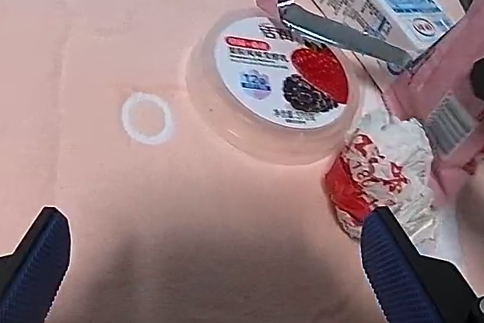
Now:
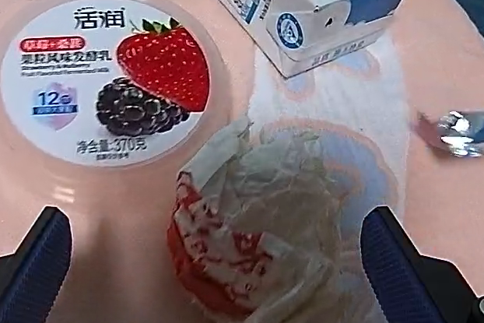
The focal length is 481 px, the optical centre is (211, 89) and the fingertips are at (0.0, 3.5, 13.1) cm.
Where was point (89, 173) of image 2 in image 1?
[280, 131]
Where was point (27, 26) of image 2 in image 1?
[228, 28]
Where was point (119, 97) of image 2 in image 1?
[296, 86]
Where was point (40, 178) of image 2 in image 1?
[240, 131]
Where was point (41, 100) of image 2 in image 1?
[246, 79]
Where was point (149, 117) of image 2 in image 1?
[315, 102]
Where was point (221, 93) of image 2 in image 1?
[354, 95]
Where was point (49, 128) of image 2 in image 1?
[253, 98]
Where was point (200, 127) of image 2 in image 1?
[344, 113]
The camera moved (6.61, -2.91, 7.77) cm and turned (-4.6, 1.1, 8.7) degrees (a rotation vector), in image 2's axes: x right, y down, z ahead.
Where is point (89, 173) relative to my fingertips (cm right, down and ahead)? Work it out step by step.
In image 1: (280, 131)
Lens distortion: small
Without the rotation = (280, 131) rotated by (4.6, -1.1, -8.7) degrees = (273, 82)
Shift in x = 273 - 89 = 184 px
Pixels from centre = 273 - 211 = 62 px
Depth = (focal length * move right - pixels from centre * move ahead) / shift = (481 * 6.61 - 62 * 7.77) / 184 = (3179.41 - 481.74) / 184 = 2697.67 / 184 = 14.7 cm
Right of the camera: about -3.9 cm
Down from the camera: about 2.7 cm
Offset = (right, down, depth) - fingertips = (-3.9, 2.7, 14.7) - (0.0, 3.5, 13.1) = (-3.9, -0.8, 1.6) cm
Would closing now pinch that exact spot? no
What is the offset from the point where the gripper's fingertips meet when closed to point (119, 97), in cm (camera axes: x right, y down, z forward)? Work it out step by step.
In image 1: (296, 86)
Lens distortion: small
Without the rotation = (296, 86) rotated by (4.6, -1.1, -8.7) degrees = (283, 35)
Shift in x = 283 - 119 = 164 px
Pixels from centre = 283 - 211 = 72 px
Depth = (focal length * move right - pixels from centre * move ahead) / shift = (481 * 6.61 - 72 * 7.77) / 164 = (3179.41 - 559.44) / 164 = 2619.97 / 164 = 16.0 cm
Right of the camera = (x - centre x) * depth / focal length = (119 - 211) * 16.0 / 481 = -3.1 cm
Down from the camera = (y - centre y) * depth / focal length = (97 - 89) * 16.0 / 481 = 0.3 cm
Offset = (right, down, depth) - fingertips = (-3.1, 0.3, 16.0) - (0.0, 3.5, 13.1) = (-3.1, -3.2, 2.9) cm
Would closing now pinch that exact spot? no
